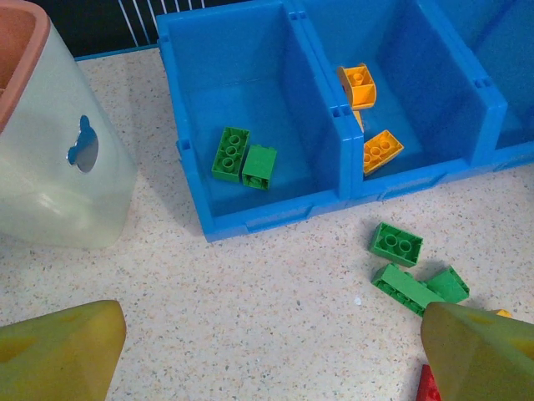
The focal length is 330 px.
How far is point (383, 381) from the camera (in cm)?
31.5
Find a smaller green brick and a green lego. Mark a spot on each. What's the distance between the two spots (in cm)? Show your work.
Smaller green brick: pixel (259, 167), depth ≈ 36.7 cm
Green lego: pixel (234, 141), depth ≈ 40.3 cm
Offset in the image plane ≈ 4.7 cm
Depth offset = 40.3 - 36.7 = 3.6 cm
Distance = √(offset in the image plane² + depth offset²) = √(4.7² + 3.6²) = 5.9 cm
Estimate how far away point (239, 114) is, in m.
0.436
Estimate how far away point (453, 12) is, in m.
0.436
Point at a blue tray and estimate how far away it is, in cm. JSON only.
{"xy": [251, 66], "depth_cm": 43.6}
